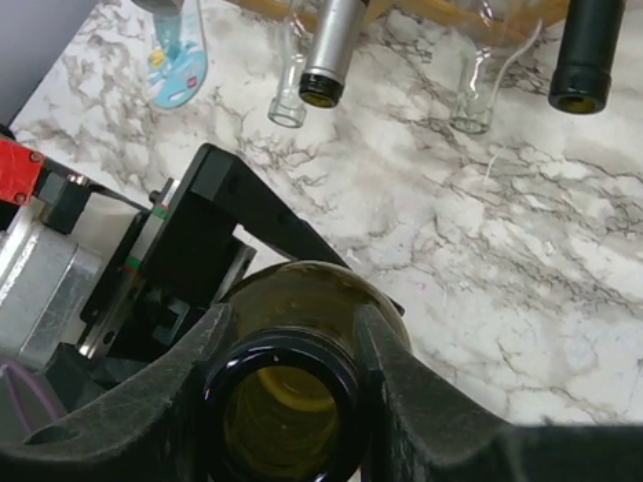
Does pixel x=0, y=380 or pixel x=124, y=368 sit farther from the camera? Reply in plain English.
Pixel x=0, y=380, by depth.

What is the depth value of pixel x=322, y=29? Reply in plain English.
It's roughly 37.8 centimeters from the lens.

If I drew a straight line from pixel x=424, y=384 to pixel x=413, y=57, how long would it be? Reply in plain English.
It's about 48.2 centimeters.

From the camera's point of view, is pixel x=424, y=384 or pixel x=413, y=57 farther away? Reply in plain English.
Pixel x=413, y=57 is more distant.

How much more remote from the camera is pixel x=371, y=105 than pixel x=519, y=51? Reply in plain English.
Around 8.8 centimeters, I think.

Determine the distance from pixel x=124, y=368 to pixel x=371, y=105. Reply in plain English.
Around 37.3 centimeters.

